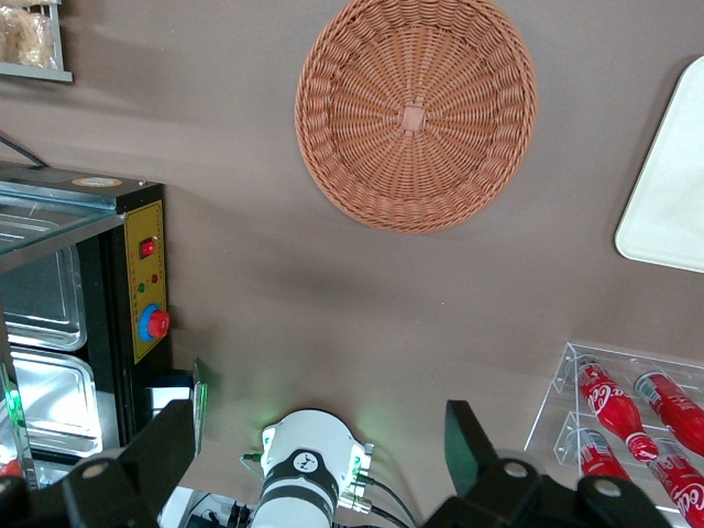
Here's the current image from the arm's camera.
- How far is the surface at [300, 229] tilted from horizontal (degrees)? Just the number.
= 0
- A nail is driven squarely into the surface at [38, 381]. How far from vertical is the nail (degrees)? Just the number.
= 1
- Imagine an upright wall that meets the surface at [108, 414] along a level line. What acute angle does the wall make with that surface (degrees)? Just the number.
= 85
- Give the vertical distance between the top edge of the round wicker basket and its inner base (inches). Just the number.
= 1.8
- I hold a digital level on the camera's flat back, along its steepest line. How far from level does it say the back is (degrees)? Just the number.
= 20
